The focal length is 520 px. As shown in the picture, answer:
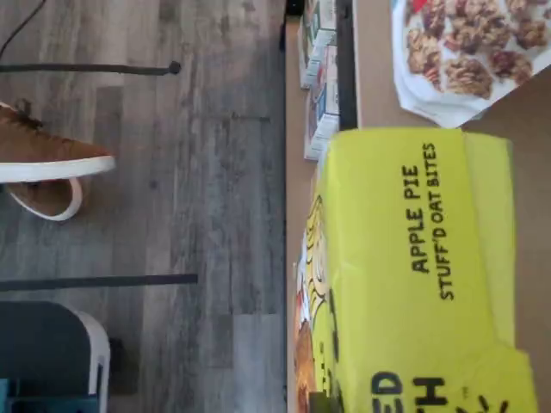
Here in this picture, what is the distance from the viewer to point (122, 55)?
3.776 ft

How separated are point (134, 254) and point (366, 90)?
779 millimetres

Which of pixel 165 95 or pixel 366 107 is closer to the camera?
pixel 366 107

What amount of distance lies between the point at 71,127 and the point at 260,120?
397mm

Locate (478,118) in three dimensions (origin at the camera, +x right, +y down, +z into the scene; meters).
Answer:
(0.130, -0.065, 0.348)

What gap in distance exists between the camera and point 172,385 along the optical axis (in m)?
0.963

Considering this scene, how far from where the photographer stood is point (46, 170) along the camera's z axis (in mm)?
872

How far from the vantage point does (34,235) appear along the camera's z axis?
3.357 ft

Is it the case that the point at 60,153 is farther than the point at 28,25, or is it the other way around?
the point at 28,25

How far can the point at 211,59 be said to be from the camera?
116.2cm

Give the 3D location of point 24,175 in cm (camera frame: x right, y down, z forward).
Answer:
(-43.0, -6.6, 87.0)

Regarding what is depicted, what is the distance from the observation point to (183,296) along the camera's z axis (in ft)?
3.312

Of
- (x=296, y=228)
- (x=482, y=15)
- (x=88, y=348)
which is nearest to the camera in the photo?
(x=482, y=15)

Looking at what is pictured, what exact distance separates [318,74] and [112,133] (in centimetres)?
46.5

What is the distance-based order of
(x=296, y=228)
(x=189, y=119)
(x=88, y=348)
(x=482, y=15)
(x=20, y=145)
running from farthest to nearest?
1. (x=189, y=119)
2. (x=296, y=228)
3. (x=20, y=145)
4. (x=88, y=348)
5. (x=482, y=15)

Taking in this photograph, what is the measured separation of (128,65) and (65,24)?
177 millimetres

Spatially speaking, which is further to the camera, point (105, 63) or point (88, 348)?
point (105, 63)

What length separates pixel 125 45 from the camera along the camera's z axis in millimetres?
1158

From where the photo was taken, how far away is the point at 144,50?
1.158 m

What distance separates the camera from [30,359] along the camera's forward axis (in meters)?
0.646

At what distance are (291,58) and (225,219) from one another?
1.192 feet

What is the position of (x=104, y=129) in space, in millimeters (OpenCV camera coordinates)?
(-375, -182, 1098)

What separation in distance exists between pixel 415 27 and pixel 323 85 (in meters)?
0.563
